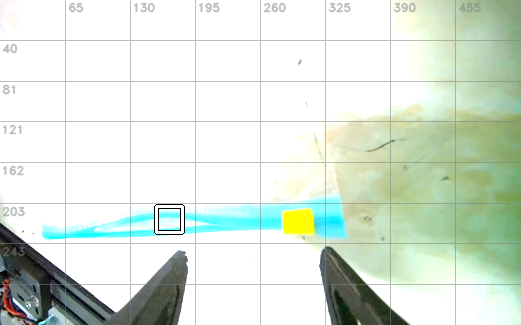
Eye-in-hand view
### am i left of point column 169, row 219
no

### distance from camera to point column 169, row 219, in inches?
5.5

